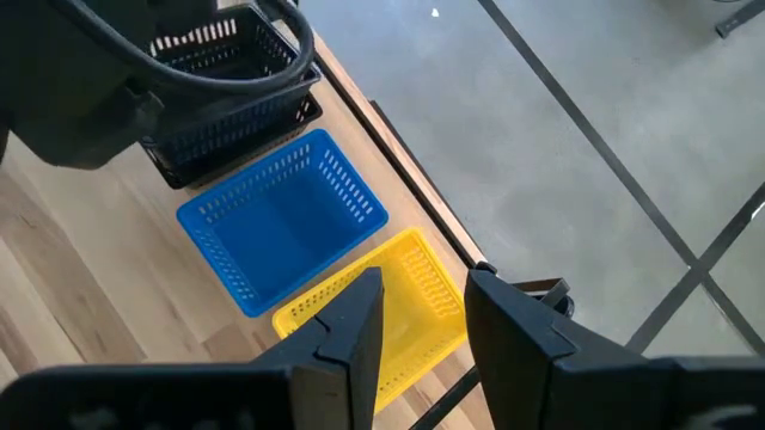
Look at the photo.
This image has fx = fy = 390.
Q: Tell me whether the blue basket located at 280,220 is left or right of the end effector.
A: Left
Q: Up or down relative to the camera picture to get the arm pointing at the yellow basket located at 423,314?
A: Down
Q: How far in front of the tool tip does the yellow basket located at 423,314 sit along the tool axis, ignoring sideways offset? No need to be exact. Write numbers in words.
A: Two hundred seventy-one millimetres
